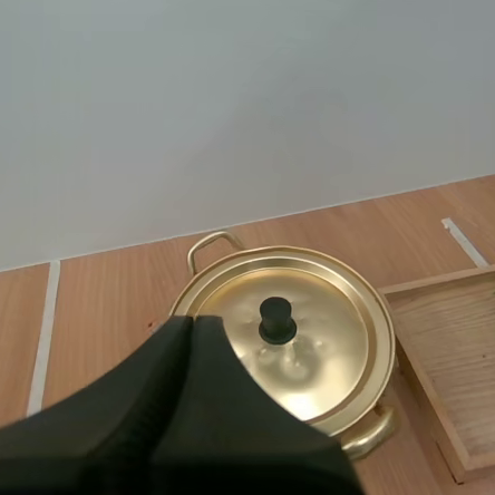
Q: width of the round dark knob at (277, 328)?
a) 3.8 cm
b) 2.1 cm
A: b
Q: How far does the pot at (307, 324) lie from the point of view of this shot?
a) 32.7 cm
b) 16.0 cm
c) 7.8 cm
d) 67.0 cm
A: a
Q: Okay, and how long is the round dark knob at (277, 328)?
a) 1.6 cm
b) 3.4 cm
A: b
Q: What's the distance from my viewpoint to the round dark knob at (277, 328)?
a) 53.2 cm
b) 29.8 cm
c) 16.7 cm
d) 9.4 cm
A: b
